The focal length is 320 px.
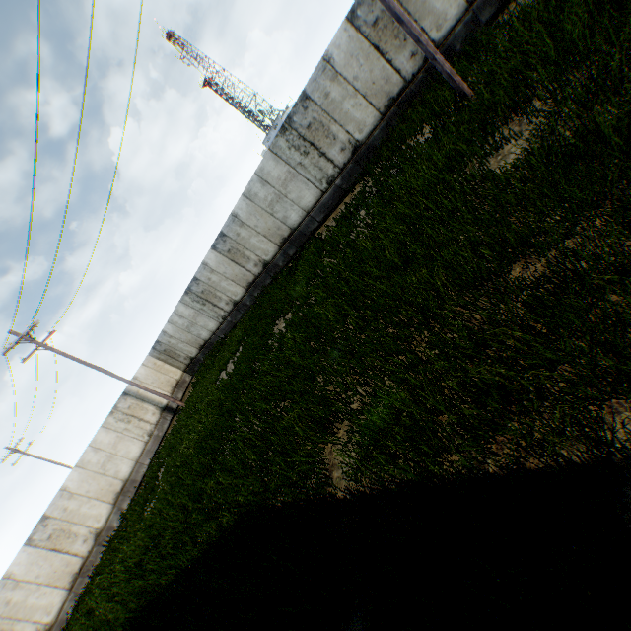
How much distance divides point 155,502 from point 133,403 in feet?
32.3

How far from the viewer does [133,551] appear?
1170 centimetres

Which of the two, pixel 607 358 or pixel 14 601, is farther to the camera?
pixel 14 601

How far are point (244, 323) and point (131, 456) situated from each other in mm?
11600

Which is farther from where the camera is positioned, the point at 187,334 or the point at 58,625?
the point at 187,334

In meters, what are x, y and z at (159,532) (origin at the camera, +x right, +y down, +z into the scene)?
(-4.83, 6.71, 9.74)

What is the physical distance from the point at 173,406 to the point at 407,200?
2195 centimetres

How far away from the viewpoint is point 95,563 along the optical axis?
16.2 meters

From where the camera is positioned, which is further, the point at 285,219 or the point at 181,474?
the point at 285,219

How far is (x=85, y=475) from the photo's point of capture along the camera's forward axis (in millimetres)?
17891

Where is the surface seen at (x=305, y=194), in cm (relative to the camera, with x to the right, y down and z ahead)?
(-47, -543, 1420)

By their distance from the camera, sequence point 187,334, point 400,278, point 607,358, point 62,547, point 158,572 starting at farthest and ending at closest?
1. point 187,334
2. point 62,547
3. point 158,572
4. point 400,278
5. point 607,358

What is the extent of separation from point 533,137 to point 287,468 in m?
7.13

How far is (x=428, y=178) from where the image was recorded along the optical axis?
23.7ft

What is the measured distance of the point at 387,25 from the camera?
10.1 metres

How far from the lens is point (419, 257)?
19.2 ft

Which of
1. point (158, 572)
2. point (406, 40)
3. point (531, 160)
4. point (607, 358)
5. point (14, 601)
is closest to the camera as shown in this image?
point (607, 358)

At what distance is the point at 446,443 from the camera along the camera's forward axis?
372cm

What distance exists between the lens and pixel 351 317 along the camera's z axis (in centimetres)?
675

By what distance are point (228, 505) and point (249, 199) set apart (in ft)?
40.5

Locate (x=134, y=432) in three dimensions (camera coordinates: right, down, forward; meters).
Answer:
(-11.77, 7.60, 20.53)

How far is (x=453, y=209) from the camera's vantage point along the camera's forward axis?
5.95 m

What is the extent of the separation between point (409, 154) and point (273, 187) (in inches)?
266
